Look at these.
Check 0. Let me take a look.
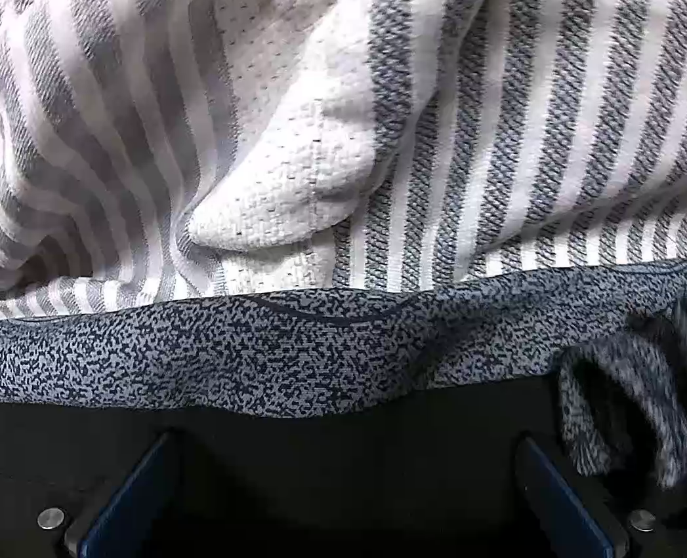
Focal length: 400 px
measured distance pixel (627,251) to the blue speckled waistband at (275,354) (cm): 13.3
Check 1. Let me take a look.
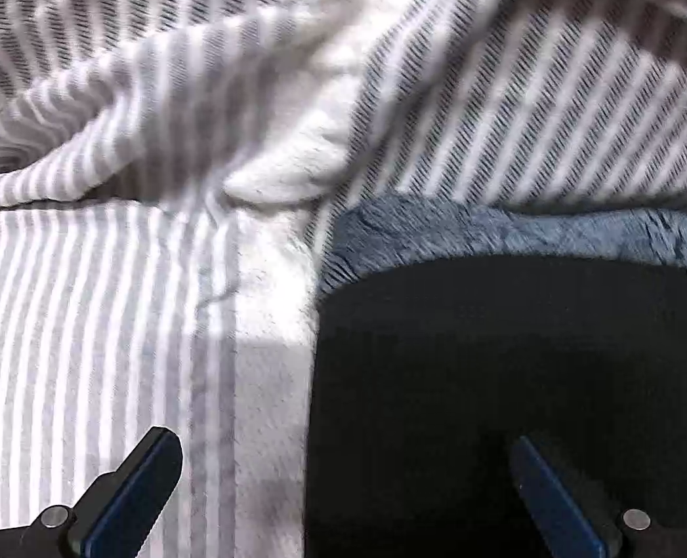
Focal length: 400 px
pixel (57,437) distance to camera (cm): 15.8
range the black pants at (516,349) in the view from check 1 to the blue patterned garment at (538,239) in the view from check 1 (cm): 5.7
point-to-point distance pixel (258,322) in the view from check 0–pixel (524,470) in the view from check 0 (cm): 9.1
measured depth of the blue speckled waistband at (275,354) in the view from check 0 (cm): 12.1
